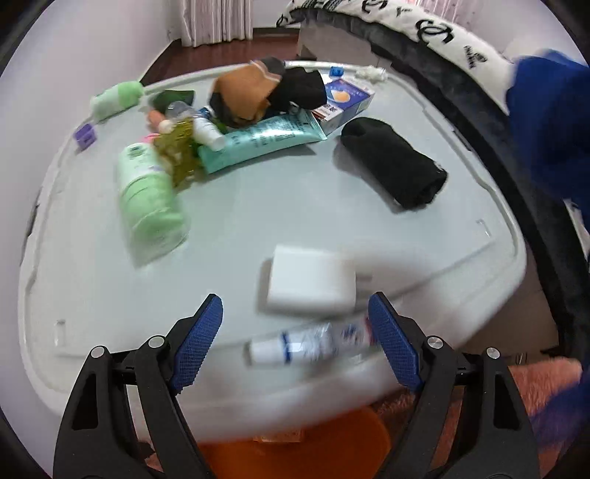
The z-distance from the camera to the small white tube at pixel (310, 345) is 5.0 inches.
From the point at (357, 262) to the small white tube at pixel (310, 345) it is 2.8 inches.
A string stretched from the desk at pixel (259, 221) to the point at (374, 278) would measure 3.8 inches.
